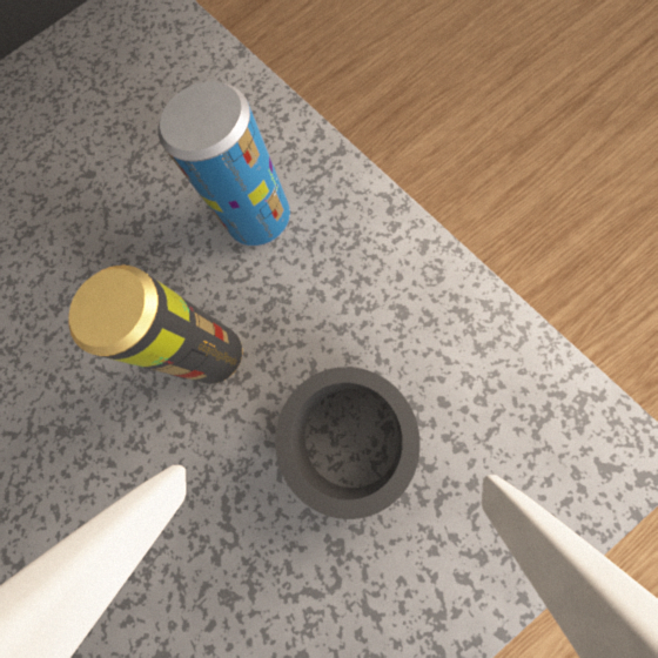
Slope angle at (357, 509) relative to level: 0 deg
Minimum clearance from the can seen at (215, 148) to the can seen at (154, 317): 8 cm
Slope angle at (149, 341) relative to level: 90 deg
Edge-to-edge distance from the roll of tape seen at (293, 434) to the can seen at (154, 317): 6 cm
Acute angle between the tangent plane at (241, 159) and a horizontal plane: 90 deg
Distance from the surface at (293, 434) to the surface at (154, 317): 12 cm
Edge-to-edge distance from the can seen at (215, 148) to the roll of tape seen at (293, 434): 15 cm
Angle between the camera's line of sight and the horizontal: 72 deg
